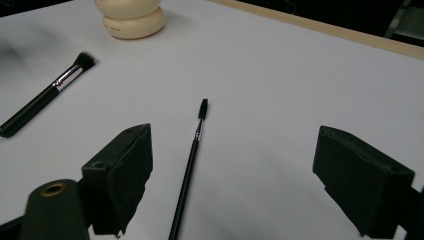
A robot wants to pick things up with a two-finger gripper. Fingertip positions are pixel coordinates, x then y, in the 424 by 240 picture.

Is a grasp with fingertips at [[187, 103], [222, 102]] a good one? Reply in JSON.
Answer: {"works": true}

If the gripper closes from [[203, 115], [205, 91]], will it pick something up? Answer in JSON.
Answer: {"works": false, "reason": "slips"}

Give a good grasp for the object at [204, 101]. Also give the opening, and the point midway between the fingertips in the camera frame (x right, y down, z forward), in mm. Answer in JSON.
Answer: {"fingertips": [[190, 109], [217, 110]], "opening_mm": 29, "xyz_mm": [-8, -10, 229]}

